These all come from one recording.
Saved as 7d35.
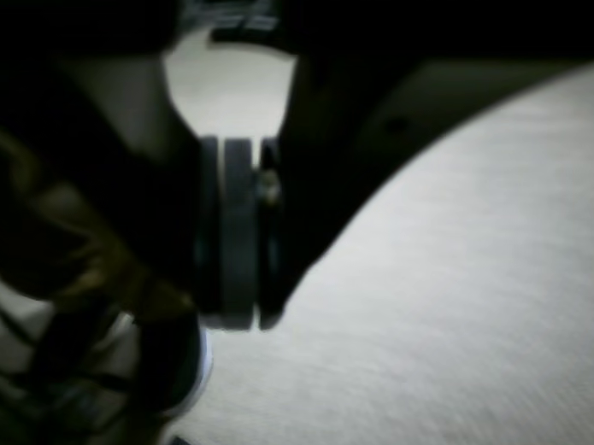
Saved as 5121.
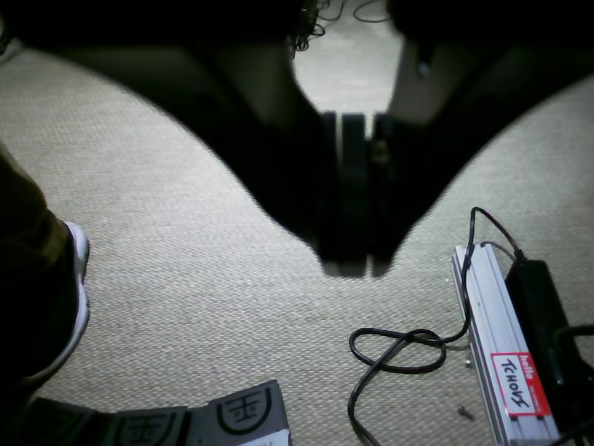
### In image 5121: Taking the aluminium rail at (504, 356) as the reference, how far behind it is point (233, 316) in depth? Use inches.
approx. 7.1 inches

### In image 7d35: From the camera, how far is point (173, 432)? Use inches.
approx. 26.2 inches

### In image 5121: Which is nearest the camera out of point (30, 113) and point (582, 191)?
point (582, 191)

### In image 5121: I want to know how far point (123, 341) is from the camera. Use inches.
approx. 25.9 inches

